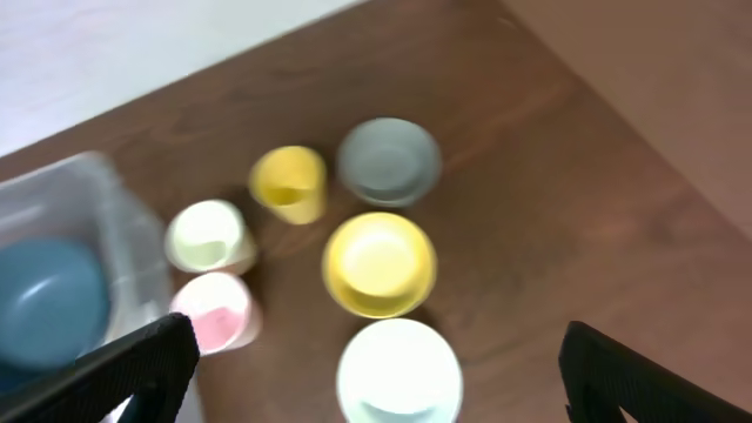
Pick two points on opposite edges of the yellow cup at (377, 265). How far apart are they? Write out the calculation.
True size ≈ 12.6 cm
Opposite edges: (322, 265), (435, 265)
Size in pixels = 435 - 322 = 113 px
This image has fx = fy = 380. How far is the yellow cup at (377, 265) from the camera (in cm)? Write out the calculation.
Distance from the camera = focal length * true size / size in pixels = 380 * 12.6 / 113 = 42.4 cm
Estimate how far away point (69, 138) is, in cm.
57.3
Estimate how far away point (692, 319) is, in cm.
42.3
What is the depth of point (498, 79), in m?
0.569
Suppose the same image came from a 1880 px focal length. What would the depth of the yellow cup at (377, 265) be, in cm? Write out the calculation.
Distance from the camera = focal length * true size / size in pixels = 1880 * 12.6 / 113 = 209.6 cm
